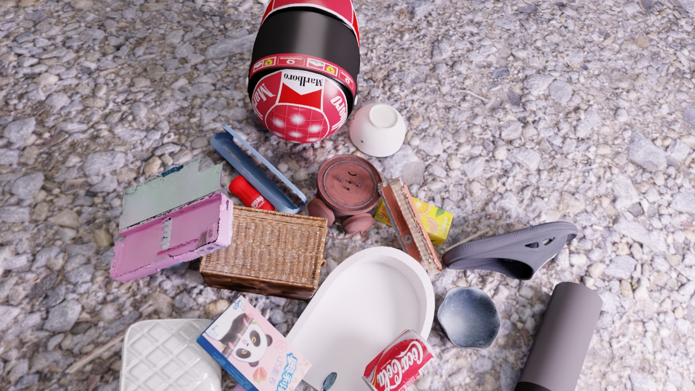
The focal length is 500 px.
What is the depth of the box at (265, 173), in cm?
89.3
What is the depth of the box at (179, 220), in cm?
76.5
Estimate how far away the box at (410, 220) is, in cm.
87.6
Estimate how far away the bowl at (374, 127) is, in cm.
99.1
